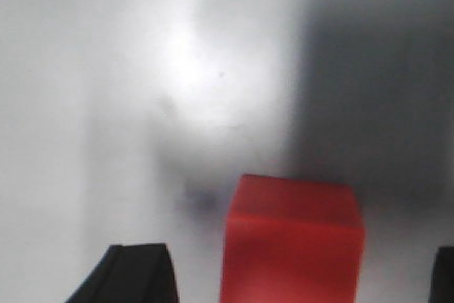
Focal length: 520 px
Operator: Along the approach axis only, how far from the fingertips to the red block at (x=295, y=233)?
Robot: Estimated 1.6 cm.
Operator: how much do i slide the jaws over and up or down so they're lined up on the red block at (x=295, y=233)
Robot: Translate 0.0 cm right and 0.2 cm up.
